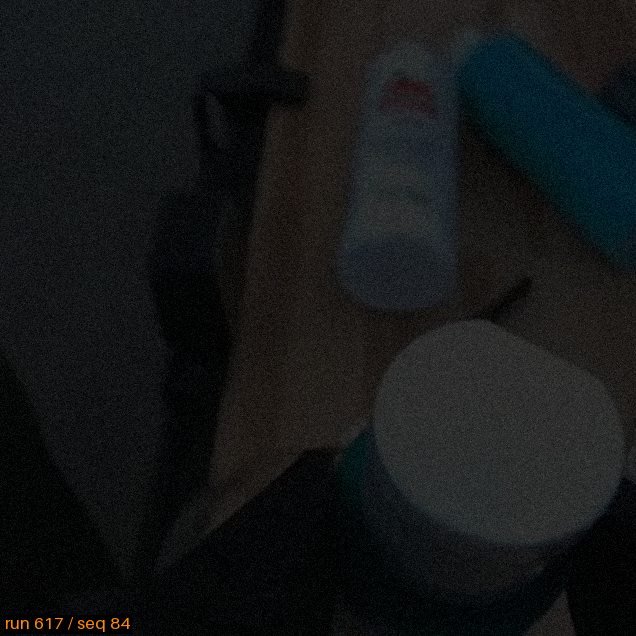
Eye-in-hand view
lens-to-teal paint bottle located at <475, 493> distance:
0.08 m.
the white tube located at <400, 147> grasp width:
0.04 m.
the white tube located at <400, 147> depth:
0.32 m.
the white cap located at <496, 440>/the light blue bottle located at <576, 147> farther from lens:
The light blue bottle.
